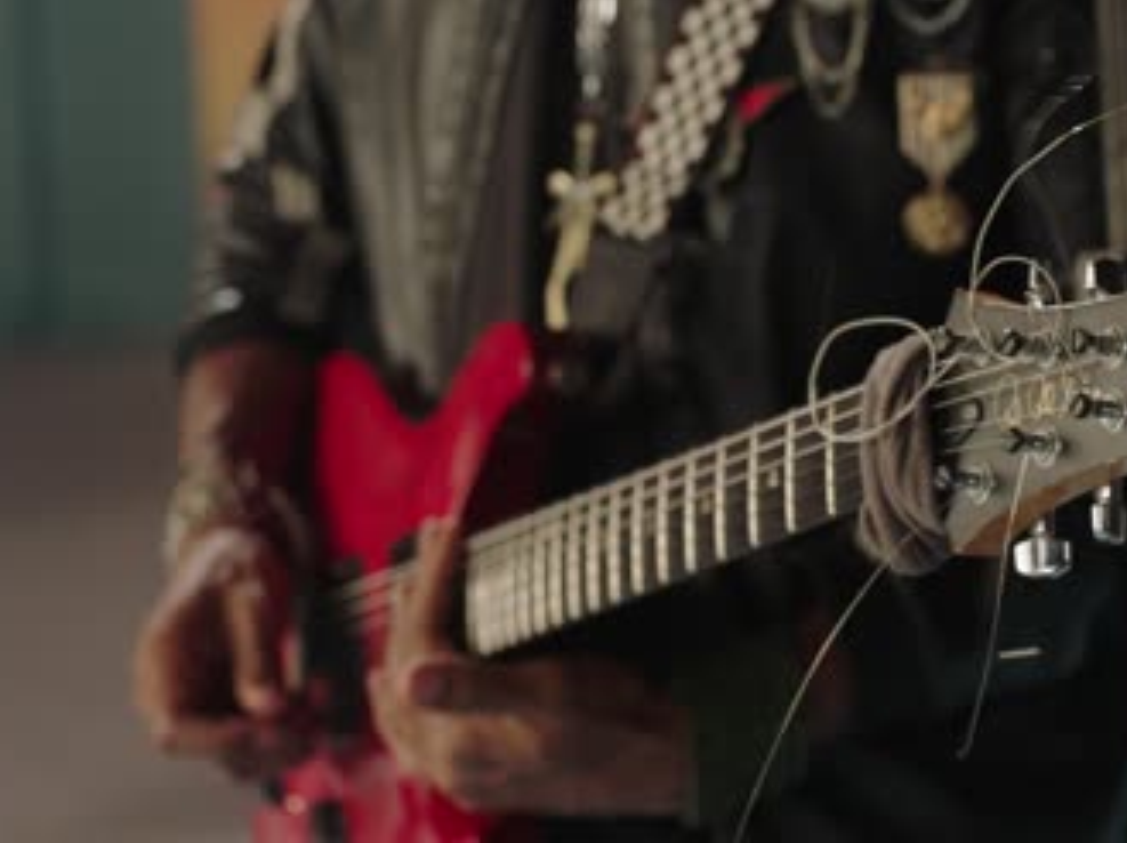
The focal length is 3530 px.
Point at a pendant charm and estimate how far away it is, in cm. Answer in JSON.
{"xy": [573, 224], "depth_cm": 177.5}
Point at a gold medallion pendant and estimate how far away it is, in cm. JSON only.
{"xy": [936, 155], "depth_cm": 153.8}
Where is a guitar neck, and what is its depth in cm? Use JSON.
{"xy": [662, 526], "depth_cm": 155.3}
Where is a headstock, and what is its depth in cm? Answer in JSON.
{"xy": [1070, 409], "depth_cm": 125.0}
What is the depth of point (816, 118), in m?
1.632
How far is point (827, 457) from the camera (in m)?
1.406
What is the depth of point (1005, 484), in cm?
127.9
